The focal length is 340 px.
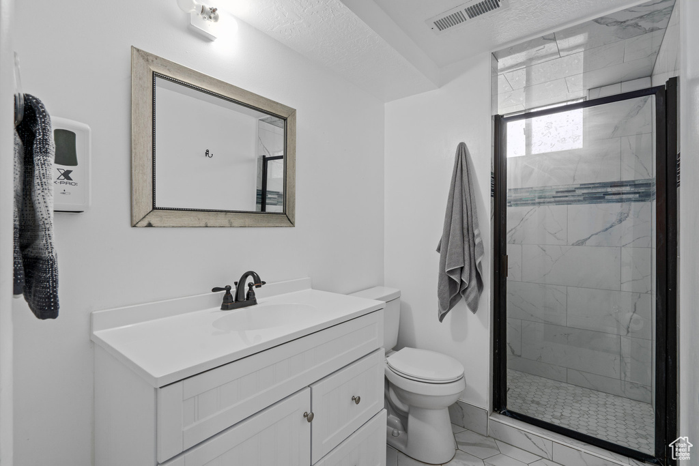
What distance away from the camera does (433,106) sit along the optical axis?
2238 millimetres

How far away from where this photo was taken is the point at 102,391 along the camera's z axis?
104 cm

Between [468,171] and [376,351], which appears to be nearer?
[376,351]

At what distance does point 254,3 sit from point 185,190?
2.67ft

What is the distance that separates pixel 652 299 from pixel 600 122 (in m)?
0.92

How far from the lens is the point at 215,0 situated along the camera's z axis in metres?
1.36

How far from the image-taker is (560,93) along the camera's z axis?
1988 mm

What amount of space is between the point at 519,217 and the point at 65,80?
2.16 m

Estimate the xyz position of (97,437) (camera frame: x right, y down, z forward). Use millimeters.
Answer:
(-791, 642, 1066)

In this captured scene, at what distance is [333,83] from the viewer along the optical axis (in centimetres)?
200

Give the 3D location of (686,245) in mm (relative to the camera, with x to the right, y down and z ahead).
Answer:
(598, 23, 602)

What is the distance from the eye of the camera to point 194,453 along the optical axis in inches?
33.1

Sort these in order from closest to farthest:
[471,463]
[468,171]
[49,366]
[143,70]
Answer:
1. [49,366]
2. [143,70]
3. [471,463]
4. [468,171]

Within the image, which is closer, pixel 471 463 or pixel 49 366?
pixel 49 366

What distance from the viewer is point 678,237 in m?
1.53

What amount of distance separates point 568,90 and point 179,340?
233cm

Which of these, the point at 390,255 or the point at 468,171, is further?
the point at 390,255

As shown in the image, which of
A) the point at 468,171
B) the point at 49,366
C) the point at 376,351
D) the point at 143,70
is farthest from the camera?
the point at 468,171

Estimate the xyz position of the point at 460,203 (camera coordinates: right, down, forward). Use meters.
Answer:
(0.67, -0.18, 2.05)

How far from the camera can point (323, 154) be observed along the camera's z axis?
1.94m

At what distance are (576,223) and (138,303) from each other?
2.12 m

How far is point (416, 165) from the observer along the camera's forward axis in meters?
2.31

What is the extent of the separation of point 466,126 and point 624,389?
165 cm
